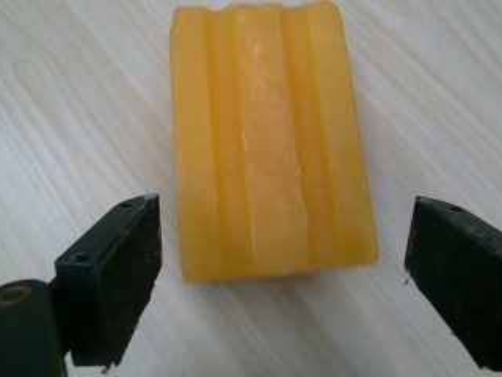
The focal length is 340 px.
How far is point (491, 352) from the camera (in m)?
0.067
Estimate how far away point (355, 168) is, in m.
0.124
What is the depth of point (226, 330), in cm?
14.5
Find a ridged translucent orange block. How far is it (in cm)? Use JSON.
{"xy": [275, 211], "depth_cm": 12.2}
